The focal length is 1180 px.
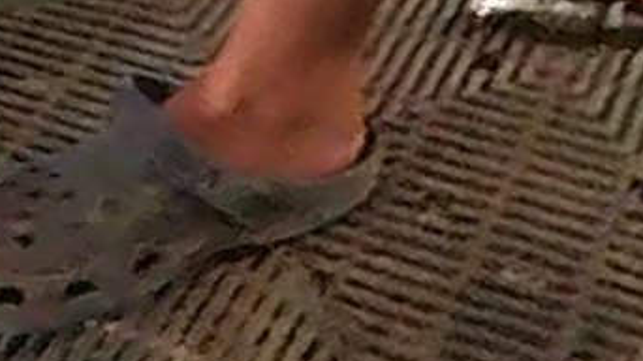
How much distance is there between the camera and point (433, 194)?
68.9 cm

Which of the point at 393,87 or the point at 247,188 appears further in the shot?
the point at 393,87

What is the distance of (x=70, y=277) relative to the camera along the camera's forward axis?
581 mm

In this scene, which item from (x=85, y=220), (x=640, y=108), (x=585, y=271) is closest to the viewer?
(x=85, y=220)

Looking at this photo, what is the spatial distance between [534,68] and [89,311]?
326 mm

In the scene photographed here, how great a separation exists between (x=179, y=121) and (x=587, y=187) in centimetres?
24.3

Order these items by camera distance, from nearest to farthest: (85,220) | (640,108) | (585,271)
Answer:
(85,220), (585,271), (640,108)

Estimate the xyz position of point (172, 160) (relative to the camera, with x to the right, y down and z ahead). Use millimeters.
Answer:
(-75, -10, 594)

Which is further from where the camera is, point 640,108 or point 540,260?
point 640,108

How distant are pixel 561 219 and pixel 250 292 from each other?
0.179m

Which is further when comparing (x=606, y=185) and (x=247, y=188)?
(x=606, y=185)

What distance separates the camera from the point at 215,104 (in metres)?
0.594

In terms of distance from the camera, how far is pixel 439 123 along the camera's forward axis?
72.2cm

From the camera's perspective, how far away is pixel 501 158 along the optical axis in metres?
0.711

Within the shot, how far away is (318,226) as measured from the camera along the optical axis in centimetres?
66.2

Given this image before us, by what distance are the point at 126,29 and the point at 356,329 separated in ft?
0.917

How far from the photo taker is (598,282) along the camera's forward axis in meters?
0.649

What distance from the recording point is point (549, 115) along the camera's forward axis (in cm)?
73.3

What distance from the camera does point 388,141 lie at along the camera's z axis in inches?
27.42

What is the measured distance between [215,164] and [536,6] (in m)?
0.269

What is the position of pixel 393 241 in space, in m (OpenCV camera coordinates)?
(0.040, 0.034, 0.665)

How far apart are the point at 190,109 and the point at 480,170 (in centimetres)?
19.0

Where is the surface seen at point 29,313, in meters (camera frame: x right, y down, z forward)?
(-0.146, 0.066, 0.577)
